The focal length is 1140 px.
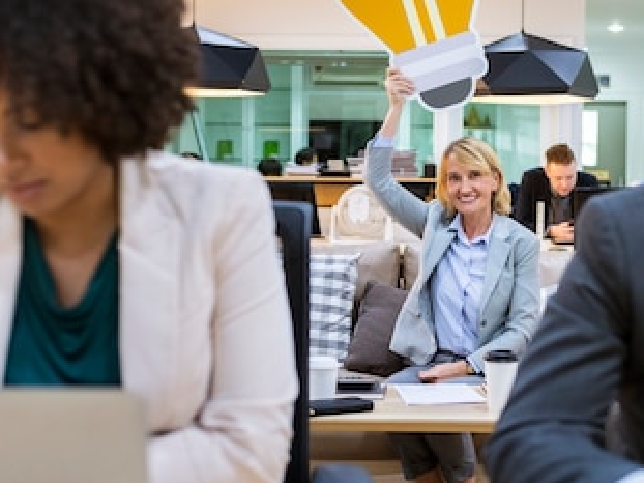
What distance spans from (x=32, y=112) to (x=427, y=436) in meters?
2.54

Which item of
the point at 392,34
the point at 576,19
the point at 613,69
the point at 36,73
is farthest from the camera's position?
the point at 613,69

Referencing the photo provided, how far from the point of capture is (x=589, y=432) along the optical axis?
4.63 ft

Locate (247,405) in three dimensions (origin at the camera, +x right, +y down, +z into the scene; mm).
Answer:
(-91, 202, 1414)

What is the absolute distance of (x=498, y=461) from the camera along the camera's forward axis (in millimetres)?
1416

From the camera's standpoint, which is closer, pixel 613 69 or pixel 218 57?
pixel 218 57

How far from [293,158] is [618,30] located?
5.17m

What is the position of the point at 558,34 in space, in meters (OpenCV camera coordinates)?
(2.19, -1.93, 10.43)

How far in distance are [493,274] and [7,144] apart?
2.65 m

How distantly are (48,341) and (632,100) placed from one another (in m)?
15.2

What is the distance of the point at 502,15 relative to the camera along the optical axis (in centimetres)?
1046

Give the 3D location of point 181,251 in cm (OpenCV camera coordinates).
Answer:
(-17, 1, 142)

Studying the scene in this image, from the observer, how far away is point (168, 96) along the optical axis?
57.8 inches

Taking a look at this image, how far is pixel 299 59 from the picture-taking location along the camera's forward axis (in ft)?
36.7

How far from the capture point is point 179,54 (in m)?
1.47

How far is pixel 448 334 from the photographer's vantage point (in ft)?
12.9

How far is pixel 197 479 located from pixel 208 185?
1.21 ft

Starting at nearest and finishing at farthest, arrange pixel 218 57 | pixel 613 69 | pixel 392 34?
1. pixel 392 34
2. pixel 218 57
3. pixel 613 69

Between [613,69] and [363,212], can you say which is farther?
[613,69]

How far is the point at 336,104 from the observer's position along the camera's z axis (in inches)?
459

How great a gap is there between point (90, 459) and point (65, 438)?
0.03m

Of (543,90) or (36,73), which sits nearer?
(36,73)

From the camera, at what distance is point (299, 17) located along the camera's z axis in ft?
35.0
